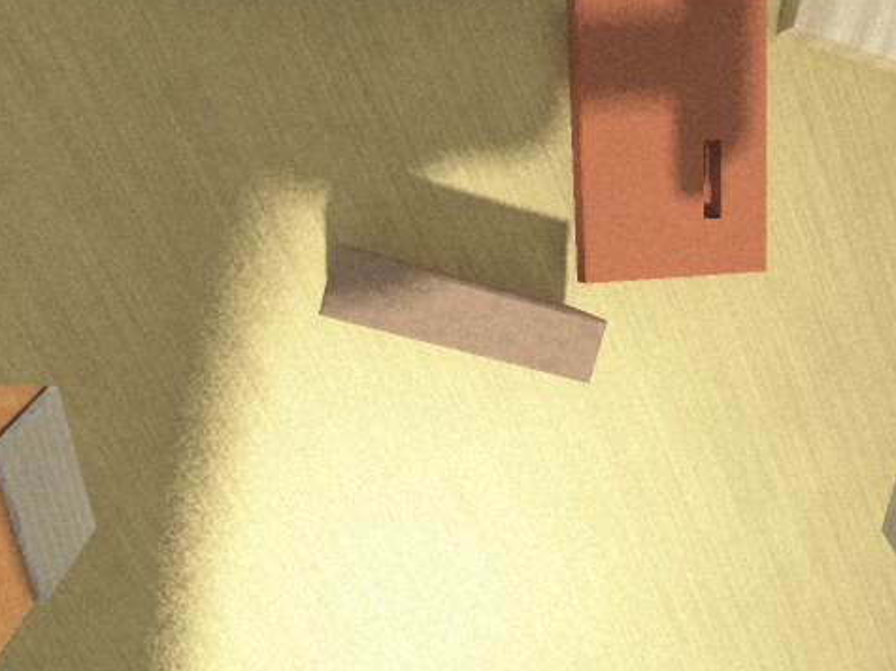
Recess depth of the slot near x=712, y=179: 0.7 cm
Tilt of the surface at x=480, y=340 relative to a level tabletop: 1°
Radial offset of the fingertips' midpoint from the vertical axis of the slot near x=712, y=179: 7.8 cm
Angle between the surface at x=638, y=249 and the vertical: 90°
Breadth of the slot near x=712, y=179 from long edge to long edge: 0.5 cm
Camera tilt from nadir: 9°
